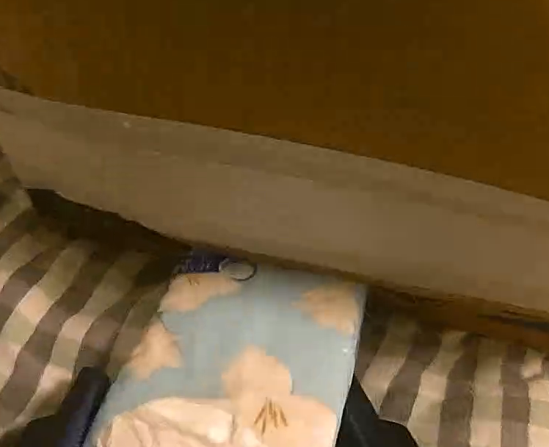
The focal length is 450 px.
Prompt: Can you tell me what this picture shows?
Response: A light-blue pack with pale flowers sits between dark gripper fingers on a patterned cloth, up against a large brown box-like object.

Prompt: Could you check which is nearer to the camera, the surface at (229, 384) or the surface at (17, 192)?
Response: the surface at (229, 384)

Prompt: So how far away from us is the surface at (547, 376) in this picture?
Response: approximately 0.123 m

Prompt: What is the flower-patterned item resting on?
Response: A striped or checked cloth

Prompt: Find the real distance, not the image one, between the point at (329, 62) and the light-blue tissue pack at (241, 393).
Response: approximately 0.069 m

Prompt: Of the two, the point at (329, 62) and the light-blue tissue pack at (241, 393), which is closest to the camera?
Response: the point at (329, 62)

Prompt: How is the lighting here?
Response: Dim and warm-toned

